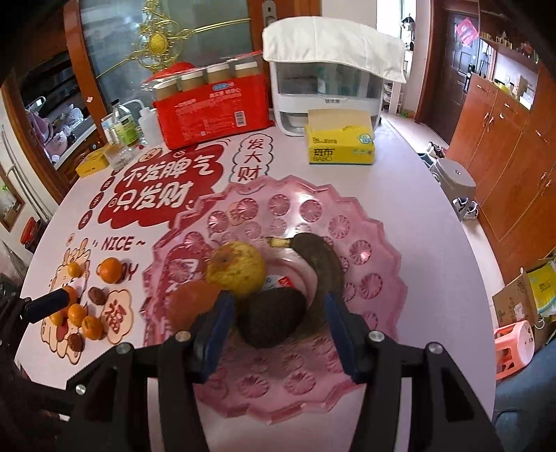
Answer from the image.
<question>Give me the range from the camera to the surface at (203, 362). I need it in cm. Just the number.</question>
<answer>6.7</answer>
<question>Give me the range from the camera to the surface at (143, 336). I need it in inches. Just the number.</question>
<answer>8.8</answer>
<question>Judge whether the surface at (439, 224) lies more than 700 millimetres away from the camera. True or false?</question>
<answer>false</answer>
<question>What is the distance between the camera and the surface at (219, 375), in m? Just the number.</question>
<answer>0.158</answer>
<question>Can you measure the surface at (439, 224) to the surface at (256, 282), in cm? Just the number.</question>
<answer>32.3</answer>
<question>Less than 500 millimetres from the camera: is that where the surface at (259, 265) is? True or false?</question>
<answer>true</answer>
